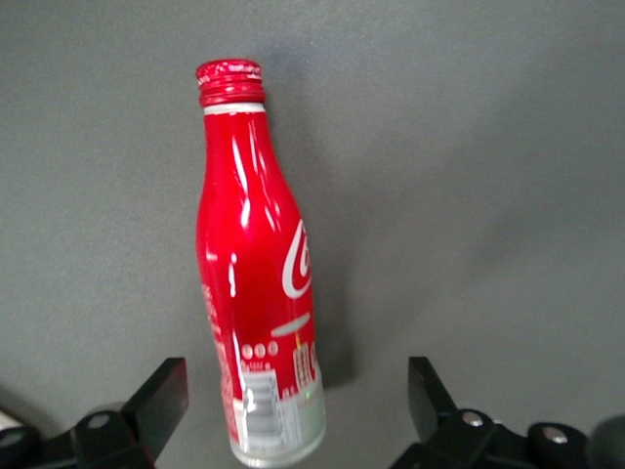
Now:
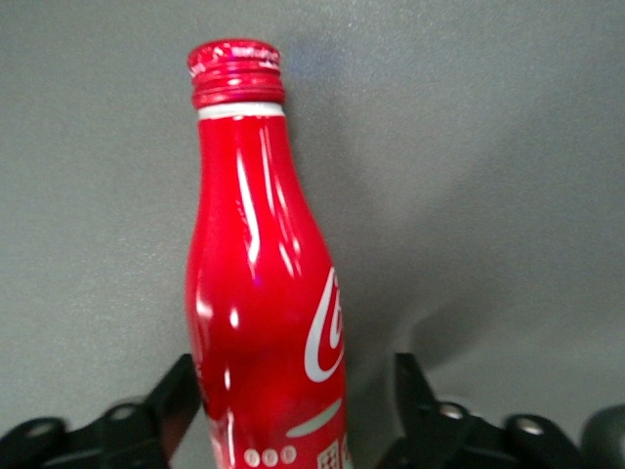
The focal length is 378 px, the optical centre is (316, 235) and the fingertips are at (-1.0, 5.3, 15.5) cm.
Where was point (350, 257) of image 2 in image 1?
[316, 217]
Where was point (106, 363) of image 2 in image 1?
[127, 306]
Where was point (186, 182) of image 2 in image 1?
[189, 161]
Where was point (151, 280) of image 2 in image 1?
[163, 238]
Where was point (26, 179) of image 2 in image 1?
[61, 160]
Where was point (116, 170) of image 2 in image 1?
[134, 152]
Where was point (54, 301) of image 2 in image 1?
[84, 257]
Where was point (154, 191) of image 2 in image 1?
[165, 169]
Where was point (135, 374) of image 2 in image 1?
[150, 314]
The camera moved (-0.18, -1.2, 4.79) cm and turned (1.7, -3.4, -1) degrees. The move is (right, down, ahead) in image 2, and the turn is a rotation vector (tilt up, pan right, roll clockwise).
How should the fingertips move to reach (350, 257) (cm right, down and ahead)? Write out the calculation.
Match in image 1: (316, 217)
Lens distortion: small
With the camera's turn undone = (316, 217) rotated by (-1.7, 3.4, 1) degrees = (339, 228)
Parallax in y = 228 - 257 = -29 px
Pixels from centre = 228 - 235 = -7 px
Depth = (focal length · move down - pixels from centre · move ahead) / parallax = (378 · (-1.2) - (-7) · 4.79) / (-29) = (-453.6 - (-33.53)) / (-29) = -420.07 / (-29) = 14.5 cm
Right of the camera = (x - centre x) · depth / focal length = (350 - 316) · 14.5 / 378 = 1.3 cm
Down from the camera = (y - centre y) · depth / focal length = (257 - 235) · 14.5 / 378 = 0.8 cm
From the fingertips = (right, down, depth) - fingertips = (1.3, 0.8, 14.5) - (-1.0, 5.3, 15.5) = (2.3, -4.5, -1.0) cm
If I closed now, would that point be between the fingertips? no
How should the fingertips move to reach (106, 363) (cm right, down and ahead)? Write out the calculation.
Match in image 1: (127, 306)
Lens distortion: small
With the camera's turn undone = (127, 306) rotated by (-1.7, 3.4, 1) degrees = (152, 313)
Parallax in y = 313 - 363 = -50 px
Pixels from centre = 313 - 235 = 78 px
Depth = (focal length · move down - pixels from centre · move ahead) / parallax = (378 · (-1.2) - 78 · 4.79) / (-50) = (-453.6 - 373.62) / (-50) = -827.22 / (-50) = 16.5 cm
Right of the camera = (x - centre x) · depth / focal length = (106 - 316) · 16.5 / 378 = -9.2 cm
Down from the camera = (y - centre y) · depth / focal length = (363 - 235) · 16.5 / 378 = 5.6 cm
From the fingertips = (right, down, depth) - fingertips = (-9.2, 5.6, 16.5) - (-1.0, 5.3, 15.5) = (-8.2, 0.3, 1.0) cm
If I closed now, would that point be between the fingertips? no
